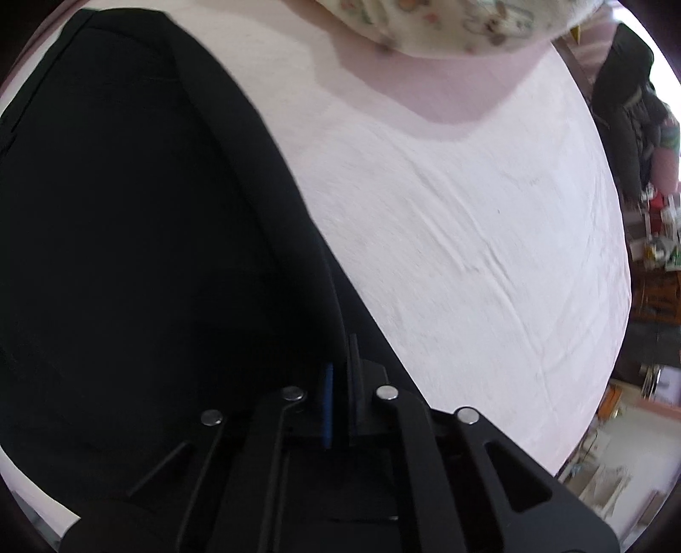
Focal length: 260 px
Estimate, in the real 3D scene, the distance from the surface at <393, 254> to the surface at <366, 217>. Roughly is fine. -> 30mm.
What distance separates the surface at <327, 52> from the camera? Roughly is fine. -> 136mm.
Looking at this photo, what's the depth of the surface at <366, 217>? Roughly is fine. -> 159mm.
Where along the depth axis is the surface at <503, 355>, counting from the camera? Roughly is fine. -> 223mm.
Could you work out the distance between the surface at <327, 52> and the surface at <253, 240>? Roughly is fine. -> 146mm.
